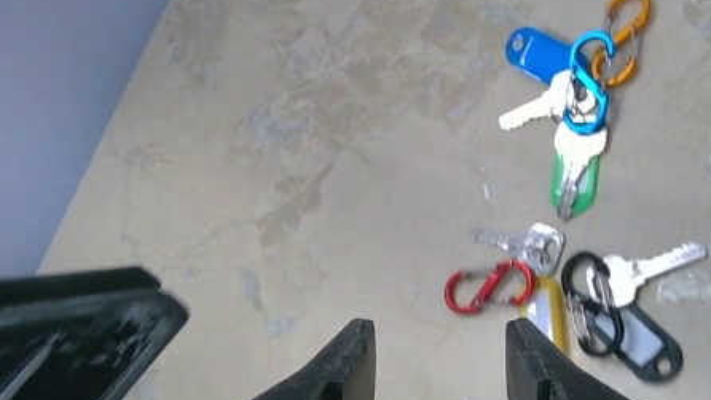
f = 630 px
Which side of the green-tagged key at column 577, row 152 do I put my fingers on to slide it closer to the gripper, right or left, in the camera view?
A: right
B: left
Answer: A
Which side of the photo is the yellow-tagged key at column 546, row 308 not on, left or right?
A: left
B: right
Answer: A
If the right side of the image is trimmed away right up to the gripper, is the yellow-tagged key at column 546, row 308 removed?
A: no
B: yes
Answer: B
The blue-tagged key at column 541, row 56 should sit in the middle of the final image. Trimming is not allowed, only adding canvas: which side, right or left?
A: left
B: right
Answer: B
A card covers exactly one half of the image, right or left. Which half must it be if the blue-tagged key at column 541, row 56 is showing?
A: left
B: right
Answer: A
